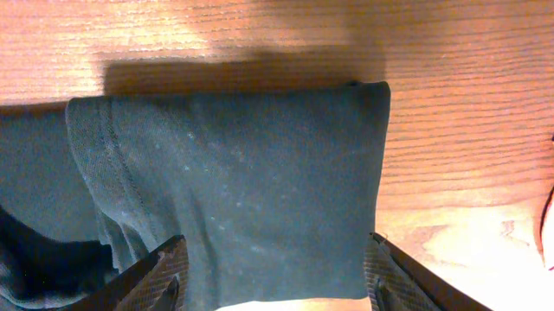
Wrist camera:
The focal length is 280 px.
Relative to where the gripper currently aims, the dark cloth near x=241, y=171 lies 18 millimeters to the left and 2 millimeters up.
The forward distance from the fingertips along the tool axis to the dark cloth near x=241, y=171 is 59 millimeters.
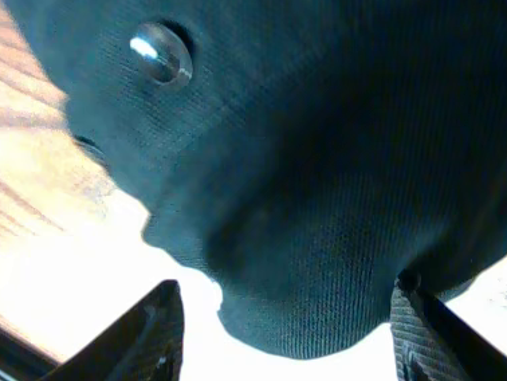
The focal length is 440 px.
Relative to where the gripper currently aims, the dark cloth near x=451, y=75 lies 42 millimeters to the right and 43 millimeters up.
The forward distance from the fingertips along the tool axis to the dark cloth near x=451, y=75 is 37 millimeters.
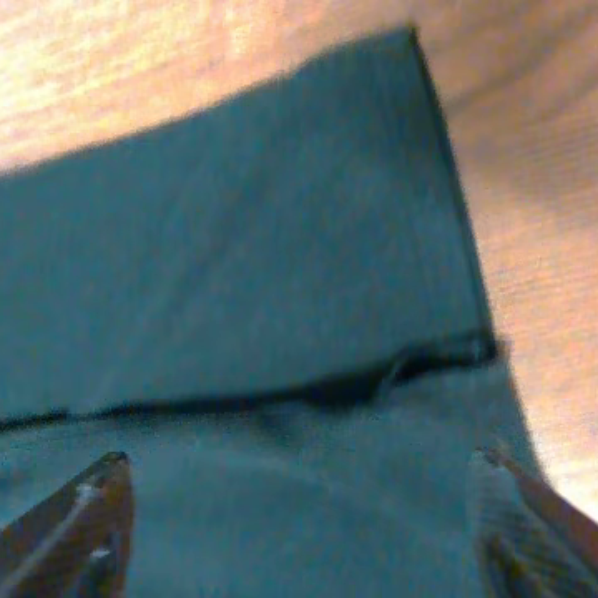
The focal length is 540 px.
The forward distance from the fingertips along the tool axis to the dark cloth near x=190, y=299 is 160 millimeters.
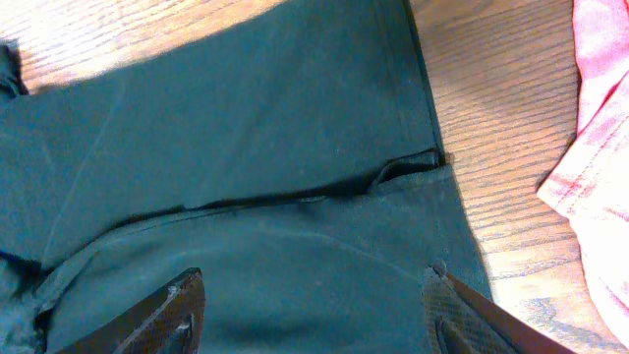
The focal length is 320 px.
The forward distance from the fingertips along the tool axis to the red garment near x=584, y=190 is 90 millimeters.
